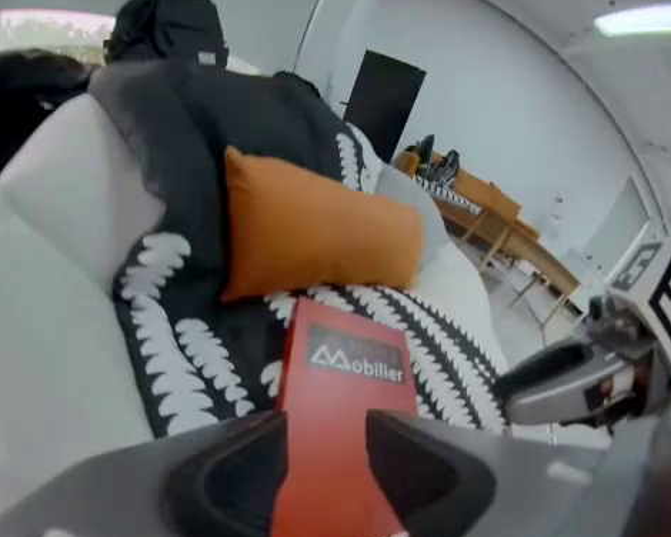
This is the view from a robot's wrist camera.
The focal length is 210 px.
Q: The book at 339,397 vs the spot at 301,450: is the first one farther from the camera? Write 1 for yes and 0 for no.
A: 1
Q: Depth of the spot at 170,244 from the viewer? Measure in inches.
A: 6.3 in.
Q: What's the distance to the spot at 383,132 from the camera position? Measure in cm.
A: 137.2 cm.
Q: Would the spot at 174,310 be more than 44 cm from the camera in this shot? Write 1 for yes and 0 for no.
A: 0
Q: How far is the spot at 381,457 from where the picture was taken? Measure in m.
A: 0.068 m.
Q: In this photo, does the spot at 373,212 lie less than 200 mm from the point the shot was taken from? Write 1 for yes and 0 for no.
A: 0
